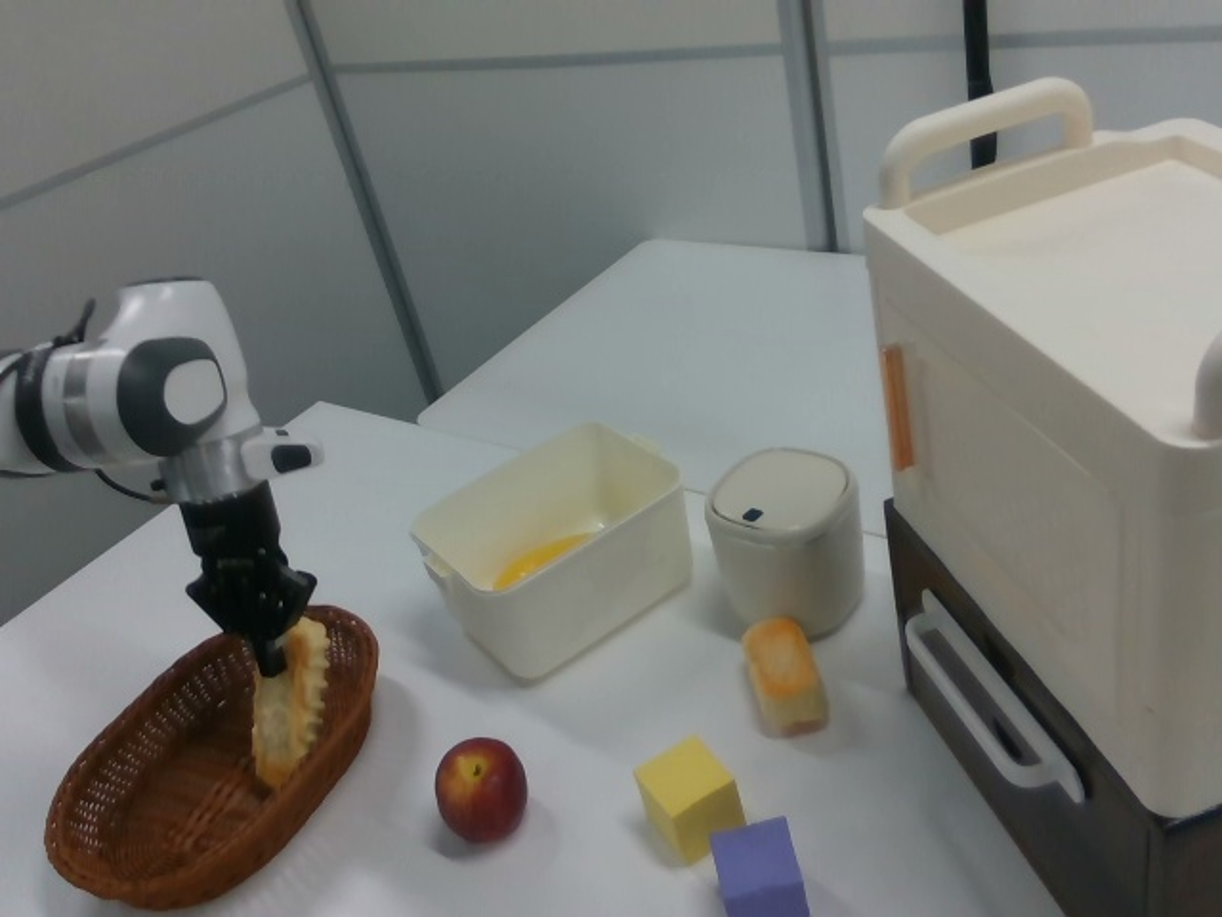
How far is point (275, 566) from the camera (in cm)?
99.9
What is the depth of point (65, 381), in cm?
84.9
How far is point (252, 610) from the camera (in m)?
1.014
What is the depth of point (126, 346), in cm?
85.8
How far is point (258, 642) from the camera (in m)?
1.034
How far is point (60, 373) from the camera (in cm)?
85.3
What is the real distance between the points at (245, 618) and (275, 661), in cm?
4.9
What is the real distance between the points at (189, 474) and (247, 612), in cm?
14.1
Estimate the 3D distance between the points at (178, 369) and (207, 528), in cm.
16.7
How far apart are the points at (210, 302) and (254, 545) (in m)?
0.207
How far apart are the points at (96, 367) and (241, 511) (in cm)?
18.1
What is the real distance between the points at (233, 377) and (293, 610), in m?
0.208
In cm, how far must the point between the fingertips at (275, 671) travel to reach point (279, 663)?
1.9
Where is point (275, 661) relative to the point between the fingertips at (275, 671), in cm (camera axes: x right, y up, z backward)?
0.4, 1.1, 1.5
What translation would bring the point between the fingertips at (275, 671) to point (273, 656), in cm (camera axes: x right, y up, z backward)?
0.3, 1.7, 1.6
